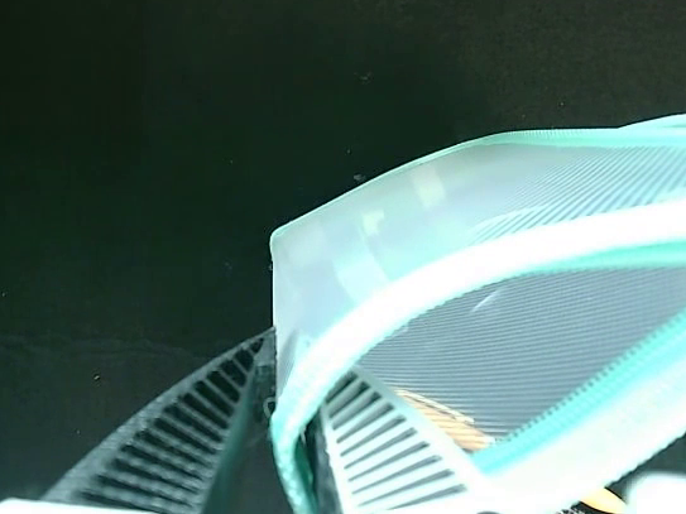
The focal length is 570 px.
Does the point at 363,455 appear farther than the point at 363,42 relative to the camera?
No

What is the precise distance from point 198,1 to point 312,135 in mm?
84

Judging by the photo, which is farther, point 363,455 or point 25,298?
point 25,298

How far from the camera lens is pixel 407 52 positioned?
27.8 cm

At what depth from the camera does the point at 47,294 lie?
0.270 meters

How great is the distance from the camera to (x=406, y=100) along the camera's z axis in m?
0.278

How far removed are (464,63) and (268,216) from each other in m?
0.120

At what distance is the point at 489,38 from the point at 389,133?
0.066 meters

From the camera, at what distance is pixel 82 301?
27.0cm

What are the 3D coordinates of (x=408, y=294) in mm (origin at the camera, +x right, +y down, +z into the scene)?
(11, 7, 100)

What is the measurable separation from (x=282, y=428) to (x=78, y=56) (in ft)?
0.790

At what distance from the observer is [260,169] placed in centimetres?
27.3

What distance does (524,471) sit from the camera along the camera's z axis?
11.2 centimetres

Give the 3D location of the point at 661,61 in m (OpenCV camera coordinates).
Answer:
(0.156, -0.096, 0.285)

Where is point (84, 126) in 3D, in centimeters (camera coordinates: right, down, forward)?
(-12.3, -6.2, 27.2)

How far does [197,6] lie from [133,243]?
117 mm

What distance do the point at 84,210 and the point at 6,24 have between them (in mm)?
98

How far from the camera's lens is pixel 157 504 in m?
0.086

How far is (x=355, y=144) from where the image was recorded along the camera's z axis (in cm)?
27.5

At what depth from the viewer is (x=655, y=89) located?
285mm
